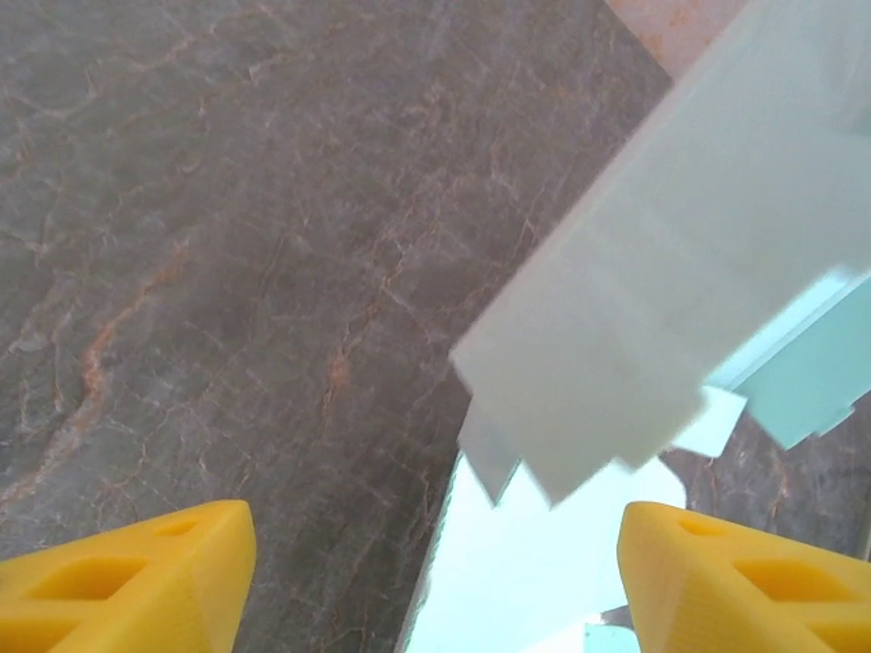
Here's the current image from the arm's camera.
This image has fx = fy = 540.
Left of the end effector or right of it, where's the paper box located at <681, 272>?
[1] left
[2] right
Answer: [2] right
what depth is the paper box located at <681, 272> at
[1] 13.4 cm
[2] 8.8 cm
Answer: [2] 8.8 cm
